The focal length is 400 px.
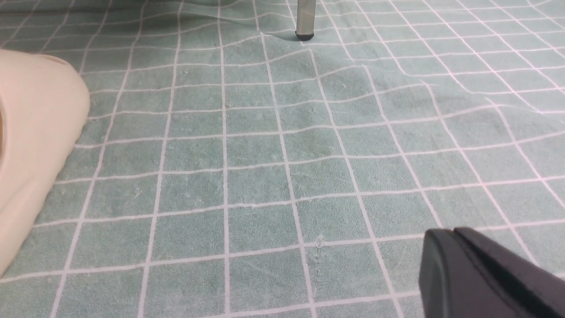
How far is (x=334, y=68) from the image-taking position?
1.324 feet

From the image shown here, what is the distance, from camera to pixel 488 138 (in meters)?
0.341

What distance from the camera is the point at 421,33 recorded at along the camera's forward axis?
0.481m

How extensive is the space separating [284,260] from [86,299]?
0.118 metres

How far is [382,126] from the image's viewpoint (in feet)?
1.149

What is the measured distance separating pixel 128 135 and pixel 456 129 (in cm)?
28.0

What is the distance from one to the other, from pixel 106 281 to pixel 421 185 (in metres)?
0.225

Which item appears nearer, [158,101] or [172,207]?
[172,207]

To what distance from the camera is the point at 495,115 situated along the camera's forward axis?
358 mm

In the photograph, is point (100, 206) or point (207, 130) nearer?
point (100, 206)

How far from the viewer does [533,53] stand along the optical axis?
0.449m

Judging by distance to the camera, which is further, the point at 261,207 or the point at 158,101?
the point at 158,101

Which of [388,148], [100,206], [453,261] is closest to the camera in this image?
[453,261]

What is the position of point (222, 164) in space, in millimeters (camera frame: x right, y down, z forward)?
(-48, 2, 314)

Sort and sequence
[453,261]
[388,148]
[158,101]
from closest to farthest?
[453,261]
[388,148]
[158,101]

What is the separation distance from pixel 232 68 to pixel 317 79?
0.294 ft

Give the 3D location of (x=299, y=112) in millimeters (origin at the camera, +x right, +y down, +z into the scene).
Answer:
(15, -45, 364)

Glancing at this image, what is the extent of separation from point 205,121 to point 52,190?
0.130 m

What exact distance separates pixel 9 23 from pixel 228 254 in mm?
444

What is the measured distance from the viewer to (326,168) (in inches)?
12.28

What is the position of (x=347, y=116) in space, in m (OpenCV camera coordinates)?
(0.058, -0.042, 0.361)

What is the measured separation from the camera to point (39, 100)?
293 millimetres

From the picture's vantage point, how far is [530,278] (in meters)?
0.087
